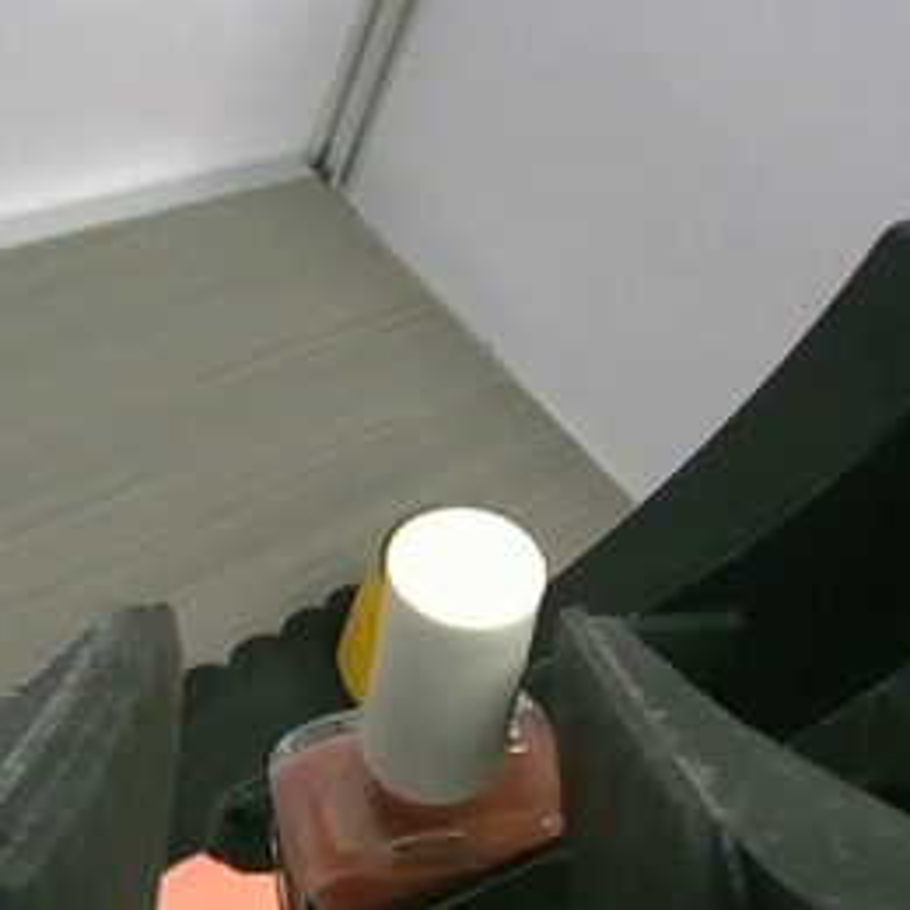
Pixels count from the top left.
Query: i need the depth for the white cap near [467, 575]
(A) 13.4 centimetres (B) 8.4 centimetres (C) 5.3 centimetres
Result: A
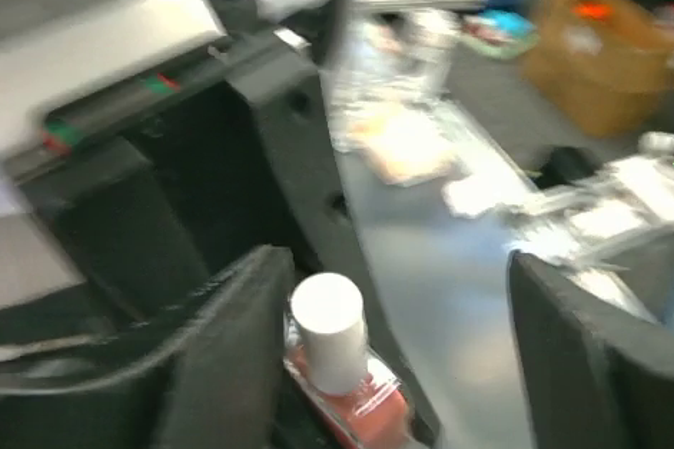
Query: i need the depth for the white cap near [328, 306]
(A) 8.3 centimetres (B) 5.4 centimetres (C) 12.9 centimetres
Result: C
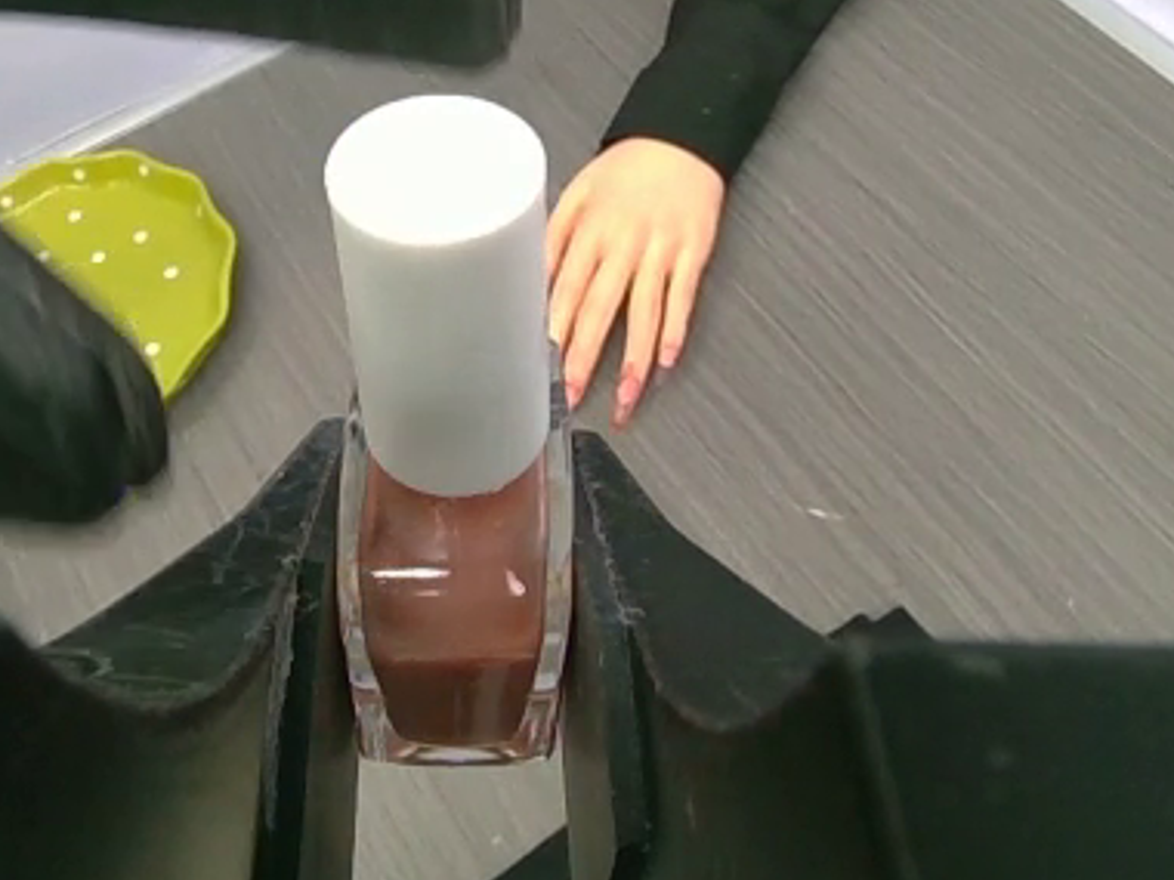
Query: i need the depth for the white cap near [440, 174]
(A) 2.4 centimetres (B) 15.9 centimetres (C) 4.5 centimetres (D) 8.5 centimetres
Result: D
